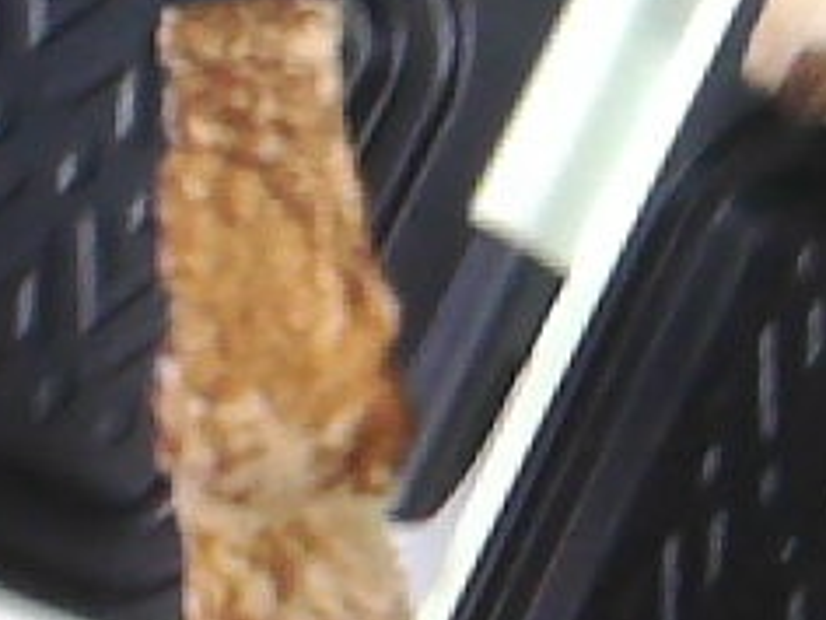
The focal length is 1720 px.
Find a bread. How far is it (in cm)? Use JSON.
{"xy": [281, 418], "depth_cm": 10.4}
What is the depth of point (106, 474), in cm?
27.2
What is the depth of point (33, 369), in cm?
26.6
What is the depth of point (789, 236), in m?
0.263
